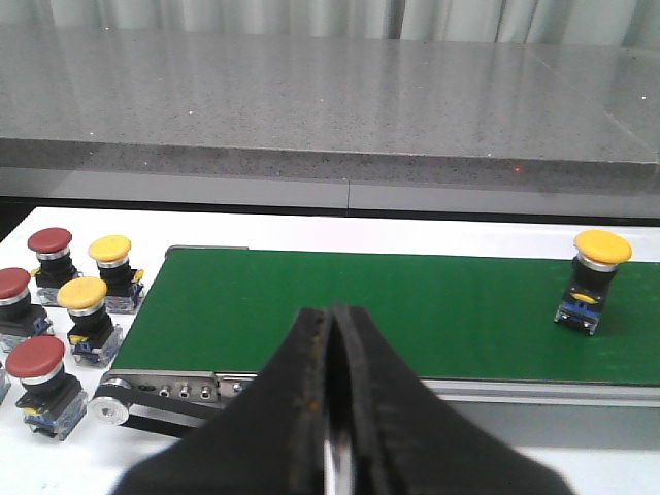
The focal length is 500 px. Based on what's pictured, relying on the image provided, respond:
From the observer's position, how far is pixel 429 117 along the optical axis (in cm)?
72.2

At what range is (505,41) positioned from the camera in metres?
1.14

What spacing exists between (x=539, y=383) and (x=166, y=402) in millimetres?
260

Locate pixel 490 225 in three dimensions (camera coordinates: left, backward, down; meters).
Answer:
(-0.208, -0.660, 0.001)

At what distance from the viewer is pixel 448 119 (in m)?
0.71

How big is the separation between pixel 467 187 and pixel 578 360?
304mm

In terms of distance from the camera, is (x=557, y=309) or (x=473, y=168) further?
(x=473, y=168)

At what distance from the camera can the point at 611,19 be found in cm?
113.8

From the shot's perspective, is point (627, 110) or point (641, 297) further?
point (627, 110)

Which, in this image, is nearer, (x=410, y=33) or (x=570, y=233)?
(x=570, y=233)

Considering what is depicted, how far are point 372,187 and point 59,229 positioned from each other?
35.7cm

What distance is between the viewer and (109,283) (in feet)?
1.60

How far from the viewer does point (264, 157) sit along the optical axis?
627 mm

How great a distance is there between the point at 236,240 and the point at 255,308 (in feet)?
0.70

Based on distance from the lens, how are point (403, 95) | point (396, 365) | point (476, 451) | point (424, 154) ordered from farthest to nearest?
point (403, 95), point (424, 154), point (396, 365), point (476, 451)

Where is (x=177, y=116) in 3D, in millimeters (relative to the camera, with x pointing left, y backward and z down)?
(212, -704, -151)

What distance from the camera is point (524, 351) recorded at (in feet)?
1.25

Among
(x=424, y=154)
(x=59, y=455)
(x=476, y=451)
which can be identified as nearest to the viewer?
(x=476, y=451)

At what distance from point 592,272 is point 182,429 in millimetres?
318

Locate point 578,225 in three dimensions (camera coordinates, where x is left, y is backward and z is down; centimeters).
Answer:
(-32.3, -66.5, 0.1)

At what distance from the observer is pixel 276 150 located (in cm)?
62.0

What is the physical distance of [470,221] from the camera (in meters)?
0.67

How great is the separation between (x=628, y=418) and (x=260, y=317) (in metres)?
0.31
